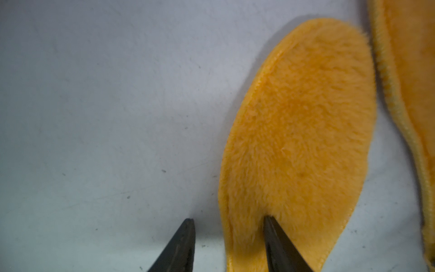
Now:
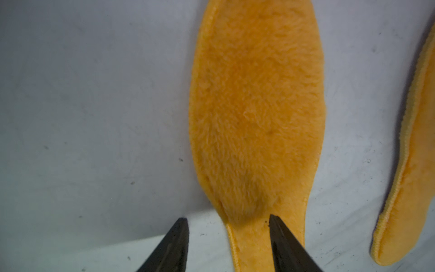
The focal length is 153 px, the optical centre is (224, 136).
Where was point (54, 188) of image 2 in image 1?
[74, 208]
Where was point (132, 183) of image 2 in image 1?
[129, 199]
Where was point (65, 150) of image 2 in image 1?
[75, 176]
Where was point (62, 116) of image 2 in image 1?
[68, 149]
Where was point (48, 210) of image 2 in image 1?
[74, 227]
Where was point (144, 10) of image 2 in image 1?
[104, 48]
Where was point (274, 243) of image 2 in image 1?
on the gripper
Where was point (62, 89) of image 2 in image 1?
[64, 128]
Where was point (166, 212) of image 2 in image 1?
[164, 226]
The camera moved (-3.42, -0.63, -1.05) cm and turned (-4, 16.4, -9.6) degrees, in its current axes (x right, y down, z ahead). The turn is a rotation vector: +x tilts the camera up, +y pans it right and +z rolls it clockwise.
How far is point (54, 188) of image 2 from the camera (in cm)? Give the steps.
Match in image 1: (74, 208)
Lens distortion: small
With the camera's turn undone = (74, 208) rotated by (4, -16.4, 9.6) degrees = (-58, 184)
Shift in x = -58 - 54 = -112 px
Pixels from centre = -58 - 224 = -282 px
Depth = (focal length * move right - pixels from centre * move ahead) / shift = (153 * (-3.42) - (-282) * (-1.05)) / (-112) = (-523.26 - 296.1) / (-112) = -819.36 / (-112) = 7.3 cm
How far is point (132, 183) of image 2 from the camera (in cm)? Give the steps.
Match in image 1: (129, 199)
Lens distortion: small
With the camera's turn undone = (129, 199) rotated by (4, -16.4, 9.6) degrees = (45, 178)
Shift in x = 45 - 132 = -87 px
Pixels from centre = 45 - 224 = -179 px
Depth = (focal length * move right - pixels from centre * move ahead) / shift = (153 * (-3.42) - (-179) * (-1.05)) / (-87) = (-523.26 - 187.95) / (-87) = -711.21 / (-87) = 8.2 cm
